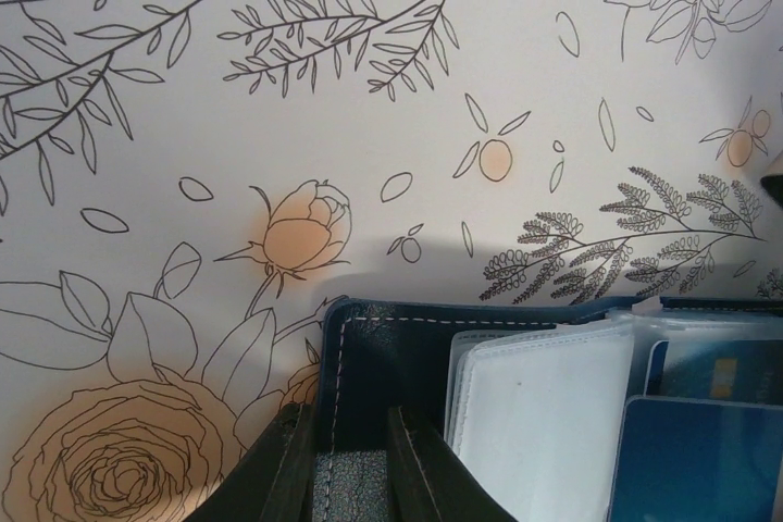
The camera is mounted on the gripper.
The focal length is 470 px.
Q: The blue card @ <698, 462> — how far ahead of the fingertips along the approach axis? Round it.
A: around 1 cm
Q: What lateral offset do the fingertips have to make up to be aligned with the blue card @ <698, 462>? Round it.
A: right by 8 cm
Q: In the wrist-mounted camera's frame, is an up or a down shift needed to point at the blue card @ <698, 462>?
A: down
